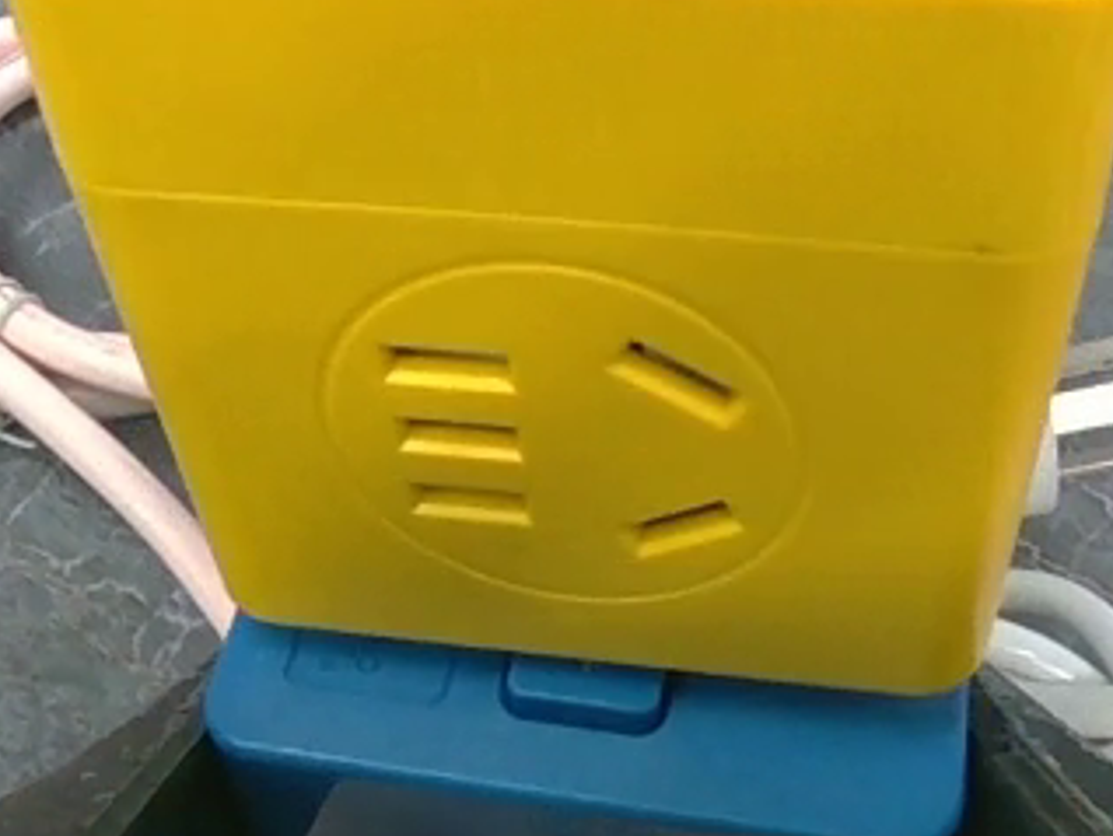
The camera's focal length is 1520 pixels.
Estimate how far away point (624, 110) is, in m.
0.075
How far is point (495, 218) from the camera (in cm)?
8.0
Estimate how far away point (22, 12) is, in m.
0.076
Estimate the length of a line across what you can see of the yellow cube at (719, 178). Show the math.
Actual size ≈ 5.4 cm
Opposite edges: (71, 178), (1107, 178)
Size in pixels = 1107 − 71 = 1036 px
